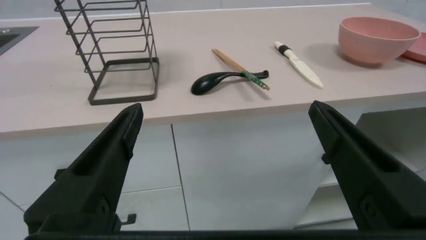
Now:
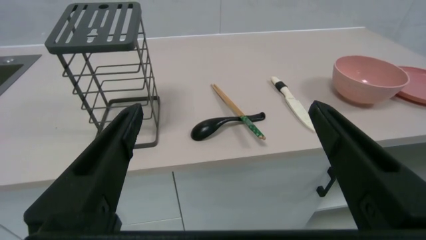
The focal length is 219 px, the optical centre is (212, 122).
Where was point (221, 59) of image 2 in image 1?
[222, 29]
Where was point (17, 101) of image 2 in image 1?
[13, 63]
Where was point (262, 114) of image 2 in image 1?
[265, 72]
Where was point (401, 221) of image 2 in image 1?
on the gripper
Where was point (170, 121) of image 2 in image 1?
[170, 79]
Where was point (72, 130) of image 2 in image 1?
[68, 87]
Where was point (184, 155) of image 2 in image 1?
[183, 107]
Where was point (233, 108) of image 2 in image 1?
[235, 66]
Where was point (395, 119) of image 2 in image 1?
[405, 77]
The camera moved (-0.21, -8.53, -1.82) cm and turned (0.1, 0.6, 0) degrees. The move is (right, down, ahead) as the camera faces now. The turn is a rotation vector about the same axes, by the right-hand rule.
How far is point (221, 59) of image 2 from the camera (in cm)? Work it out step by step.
Same point in image 1: (222, 29)
Lens distortion: small
With the camera's turn undone = (222, 29) rotated by (-0.1, -0.6, 0) degrees = (220, 29)
Disparity in y = 29 - 59 = -30 px
Pixels from centre = 29 - 122 = -93 px
Depth = (focal length * move down - pixels from centre * move ahead) / disparity = (219 * (-8.53) - (-93) * (-1.82)) / (-30) = (-1868.07 - 169.26) / (-30) = -2037.33 / (-30) = 67.9 cm
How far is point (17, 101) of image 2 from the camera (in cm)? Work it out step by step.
Same point in image 1: (13, 63)
Lens distortion: small
With the camera's turn undone = (13, 63) rotated by (-0.1, -0.6, 0) degrees = (9, 63)
Disparity in y = 63 - 101 = -38 px
Pixels from centre = 63 - 122 = -59 px
Depth = (focal length * move down - pixels from centre * move ahead) / disparity = (219 * (-8.53) - (-59) * (-1.82)) / (-38) = (-1868.07 - 107.38) / (-38) = -1975.45 / (-38) = 52.0 cm
